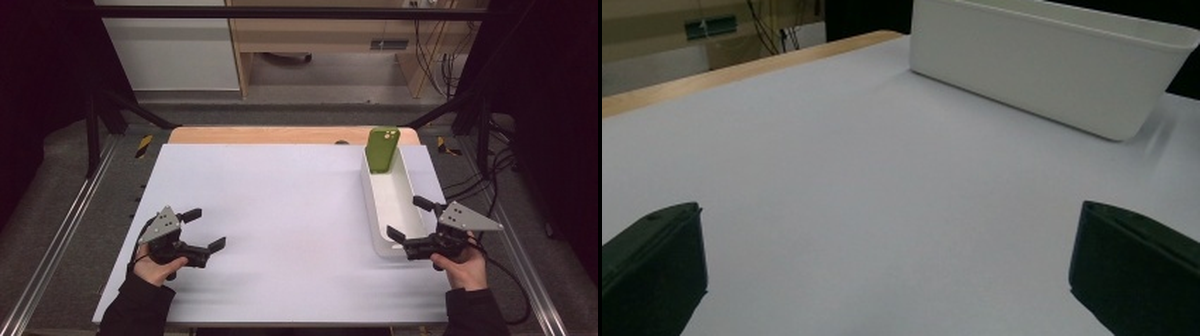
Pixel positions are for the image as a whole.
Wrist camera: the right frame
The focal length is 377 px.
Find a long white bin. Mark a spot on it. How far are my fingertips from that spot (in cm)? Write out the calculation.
Where the fingertips would meet: at (879, 216), depth: about 11.4 cm
Long white bin: at (1052, 63), depth: about 36.4 cm
Forward = object depth - fingertip depth = 36.4 - 11.4 = 25.0 cm
Right of the fingertips: about 18.9 cm
Down from the fingertips: about -13.3 cm
Distance = sqrt(forward^2 + right^2 + down^2) = sqrt(25.0^2 + 18.9^2 + (-13.3)^2) = 34.0 cm
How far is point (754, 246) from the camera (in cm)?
23.0
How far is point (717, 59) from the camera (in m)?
2.015
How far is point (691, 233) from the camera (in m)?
0.083
